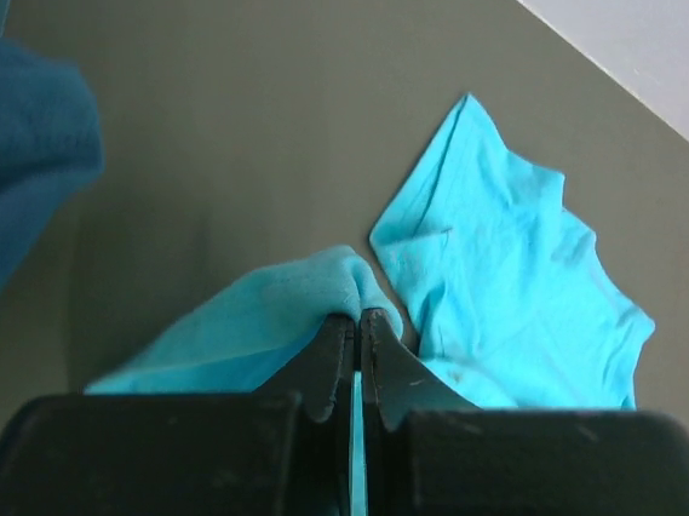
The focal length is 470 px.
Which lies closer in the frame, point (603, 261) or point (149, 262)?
point (149, 262)

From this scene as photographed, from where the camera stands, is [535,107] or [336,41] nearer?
[336,41]

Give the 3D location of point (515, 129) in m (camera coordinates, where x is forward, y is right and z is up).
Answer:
(0.336, 0.123, 0.093)

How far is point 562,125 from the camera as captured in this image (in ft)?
1.22

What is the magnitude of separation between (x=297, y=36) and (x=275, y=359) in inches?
6.60

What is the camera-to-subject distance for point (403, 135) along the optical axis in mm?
274

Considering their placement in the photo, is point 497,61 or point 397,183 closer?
point 397,183

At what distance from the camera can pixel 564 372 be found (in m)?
0.36

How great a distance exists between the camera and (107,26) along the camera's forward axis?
0.608ft

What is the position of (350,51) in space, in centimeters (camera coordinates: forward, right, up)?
(25.3, 0.3, 11.1)

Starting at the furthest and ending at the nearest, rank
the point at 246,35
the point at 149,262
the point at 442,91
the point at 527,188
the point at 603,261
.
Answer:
1. the point at 603,261
2. the point at 527,188
3. the point at 442,91
4. the point at 246,35
5. the point at 149,262

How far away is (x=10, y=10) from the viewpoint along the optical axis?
6.61 inches

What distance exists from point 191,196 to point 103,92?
0.05 metres

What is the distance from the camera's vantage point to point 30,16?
0.17 meters

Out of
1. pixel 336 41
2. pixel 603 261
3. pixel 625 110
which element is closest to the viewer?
pixel 336 41

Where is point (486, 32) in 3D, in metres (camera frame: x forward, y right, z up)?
(0.319, 0.098, 0.156)

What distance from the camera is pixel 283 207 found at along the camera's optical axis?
22.8 centimetres

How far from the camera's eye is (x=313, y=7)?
0.24m

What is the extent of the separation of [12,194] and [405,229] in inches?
7.81

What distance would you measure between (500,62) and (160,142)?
246mm

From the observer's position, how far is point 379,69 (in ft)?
0.87

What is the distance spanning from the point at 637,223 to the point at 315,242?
36.1 cm

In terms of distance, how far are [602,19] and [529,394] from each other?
0.945ft
